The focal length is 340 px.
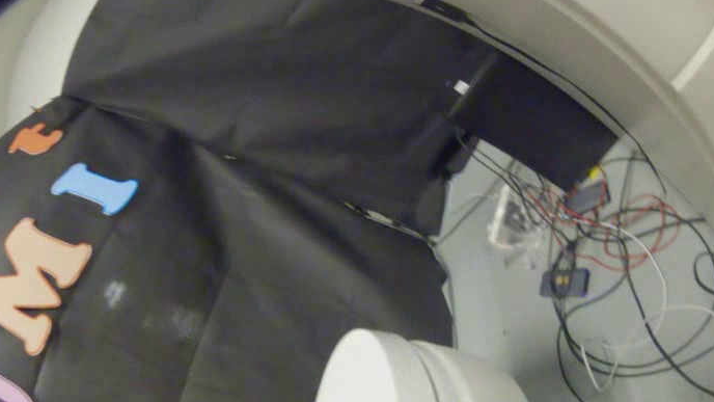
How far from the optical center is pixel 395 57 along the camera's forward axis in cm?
98.9

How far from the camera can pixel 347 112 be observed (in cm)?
107.1

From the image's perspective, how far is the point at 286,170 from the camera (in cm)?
110.2

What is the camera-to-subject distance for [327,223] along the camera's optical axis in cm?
105.7

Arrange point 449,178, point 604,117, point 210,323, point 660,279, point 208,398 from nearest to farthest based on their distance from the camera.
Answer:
point 660,279, point 604,117, point 208,398, point 210,323, point 449,178

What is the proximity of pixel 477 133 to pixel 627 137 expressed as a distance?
10.65 inches

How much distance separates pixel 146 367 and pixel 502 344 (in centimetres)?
74.6

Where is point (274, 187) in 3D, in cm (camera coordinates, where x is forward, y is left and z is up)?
(106.5, 26.0, 5.8)

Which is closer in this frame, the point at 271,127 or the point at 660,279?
the point at 660,279

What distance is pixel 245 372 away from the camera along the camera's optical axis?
2.064 feet

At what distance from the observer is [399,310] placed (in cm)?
90.6

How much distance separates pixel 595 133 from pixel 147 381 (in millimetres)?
1018

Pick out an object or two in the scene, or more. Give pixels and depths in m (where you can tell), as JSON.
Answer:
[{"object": "black cloth wall", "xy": [254, 208], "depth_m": 0.981}, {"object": "white curved panel", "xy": [648, 52]}]

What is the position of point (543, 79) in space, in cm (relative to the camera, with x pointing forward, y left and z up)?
(45.4, -27.9, 24.4)

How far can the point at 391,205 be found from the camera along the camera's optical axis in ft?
3.769

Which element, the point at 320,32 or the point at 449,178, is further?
the point at 449,178

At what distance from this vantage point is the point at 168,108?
1042mm

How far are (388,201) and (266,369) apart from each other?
0.720 m
